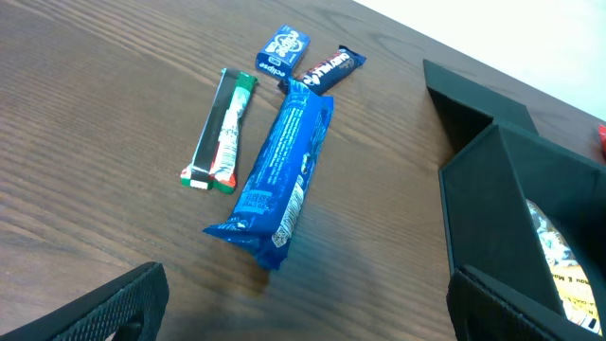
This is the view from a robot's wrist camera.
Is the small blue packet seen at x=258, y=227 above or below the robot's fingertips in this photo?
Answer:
Above
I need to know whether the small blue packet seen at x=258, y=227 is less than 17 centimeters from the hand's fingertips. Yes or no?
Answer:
Yes
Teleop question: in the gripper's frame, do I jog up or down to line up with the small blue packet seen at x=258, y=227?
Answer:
Down
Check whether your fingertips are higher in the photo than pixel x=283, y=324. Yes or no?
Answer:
Yes
